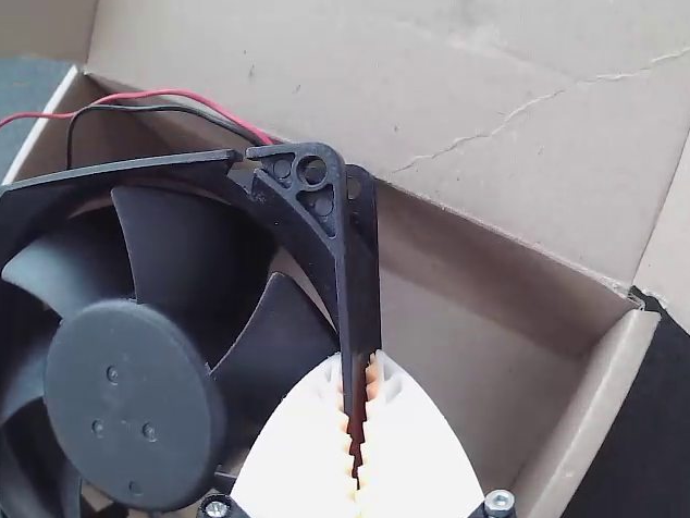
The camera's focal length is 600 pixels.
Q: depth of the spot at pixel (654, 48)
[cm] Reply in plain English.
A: Seen from the camera, the spot at pixel (654, 48) lies at a depth of 9.0 centimetres.
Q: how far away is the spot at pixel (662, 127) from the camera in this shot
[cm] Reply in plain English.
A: From where the picture was taken, the spot at pixel (662, 127) is about 9.2 centimetres away.
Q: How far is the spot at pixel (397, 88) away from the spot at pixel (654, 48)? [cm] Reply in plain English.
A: The straight-line distance between the spot at pixel (397, 88) and the spot at pixel (654, 48) is 5.3 centimetres.
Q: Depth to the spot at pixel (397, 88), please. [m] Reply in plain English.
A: The spot at pixel (397, 88) has a depth from the camera of 0.115 metres.
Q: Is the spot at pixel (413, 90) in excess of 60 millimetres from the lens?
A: Yes
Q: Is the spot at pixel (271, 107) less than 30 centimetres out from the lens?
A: Yes
